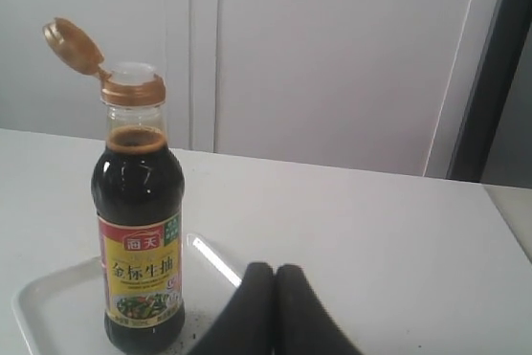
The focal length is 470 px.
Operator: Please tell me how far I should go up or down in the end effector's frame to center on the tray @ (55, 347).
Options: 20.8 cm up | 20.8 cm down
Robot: 20.8 cm down
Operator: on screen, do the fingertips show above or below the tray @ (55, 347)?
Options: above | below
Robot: above
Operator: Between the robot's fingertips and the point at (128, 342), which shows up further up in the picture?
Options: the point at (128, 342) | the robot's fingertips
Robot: the robot's fingertips
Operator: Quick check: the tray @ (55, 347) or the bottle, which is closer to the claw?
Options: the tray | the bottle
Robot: the bottle
